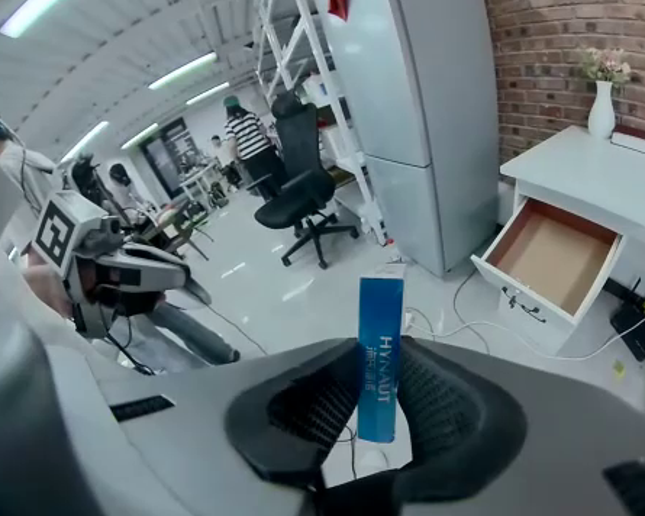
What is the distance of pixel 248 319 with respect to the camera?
5.512ft

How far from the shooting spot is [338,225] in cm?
208.4

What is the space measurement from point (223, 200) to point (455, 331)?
4.73 meters

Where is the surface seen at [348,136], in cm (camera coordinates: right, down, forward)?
(12.9, -70.7, 116.3)

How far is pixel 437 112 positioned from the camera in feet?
2.09

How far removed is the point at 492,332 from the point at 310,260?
1.42 meters

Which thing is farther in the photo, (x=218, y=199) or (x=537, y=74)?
(x=218, y=199)

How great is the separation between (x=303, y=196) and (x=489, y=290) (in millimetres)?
1369

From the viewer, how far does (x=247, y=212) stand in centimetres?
351.7

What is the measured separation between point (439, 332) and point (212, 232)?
352.2 centimetres

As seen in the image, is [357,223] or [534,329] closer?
[534,329]

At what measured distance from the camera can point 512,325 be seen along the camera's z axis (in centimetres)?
79.4

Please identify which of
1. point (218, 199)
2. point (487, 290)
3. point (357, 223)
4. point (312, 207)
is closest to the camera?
point (487, 290)

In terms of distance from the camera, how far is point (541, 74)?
1.465ft

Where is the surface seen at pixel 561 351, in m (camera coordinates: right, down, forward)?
(1.015, 0.478, 0.592)

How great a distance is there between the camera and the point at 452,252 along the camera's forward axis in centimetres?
109.5

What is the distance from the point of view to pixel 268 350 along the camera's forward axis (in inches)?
54.92
